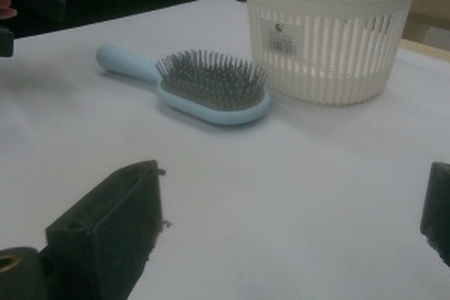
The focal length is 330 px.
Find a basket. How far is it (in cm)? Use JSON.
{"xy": [330, 36], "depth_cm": 28.1}
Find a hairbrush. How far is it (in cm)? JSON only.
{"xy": [200, 88], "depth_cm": 28.8}
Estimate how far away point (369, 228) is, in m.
0.205
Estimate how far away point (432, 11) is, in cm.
153.7
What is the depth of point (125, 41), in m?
0.446
